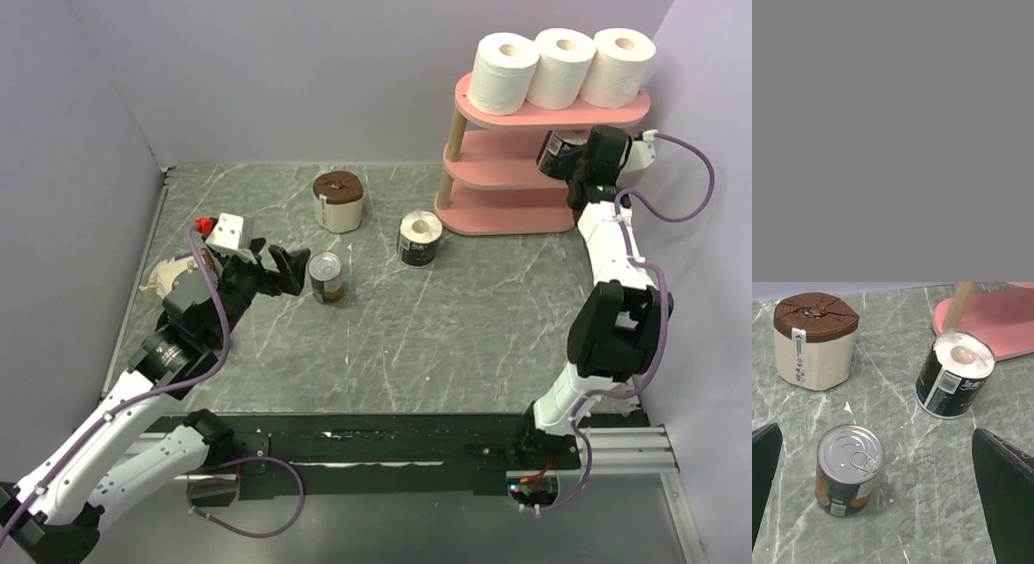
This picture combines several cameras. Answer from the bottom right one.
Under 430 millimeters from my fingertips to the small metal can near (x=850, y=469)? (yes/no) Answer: yes
